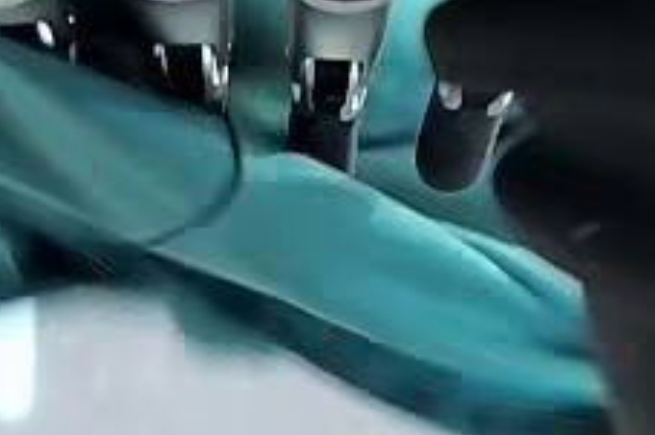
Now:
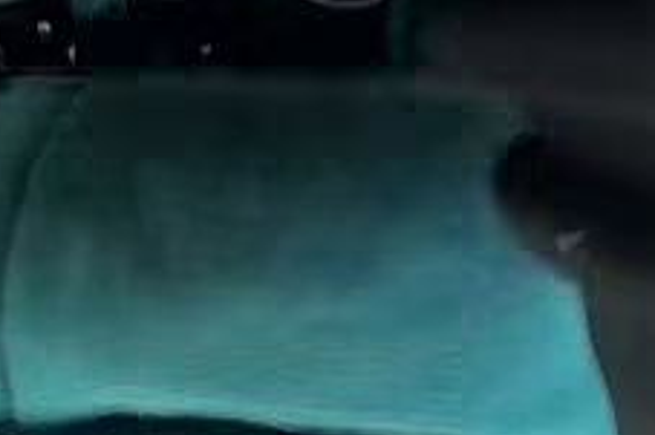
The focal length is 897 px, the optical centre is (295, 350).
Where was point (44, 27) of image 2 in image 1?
on the gripper
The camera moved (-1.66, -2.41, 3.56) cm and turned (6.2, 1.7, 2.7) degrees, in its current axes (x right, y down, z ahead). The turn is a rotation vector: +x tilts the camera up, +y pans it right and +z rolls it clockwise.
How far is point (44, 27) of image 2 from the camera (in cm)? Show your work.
In image 1: it moves with the camera, so can't triangulate
Estimated depth: about 12.3 cm
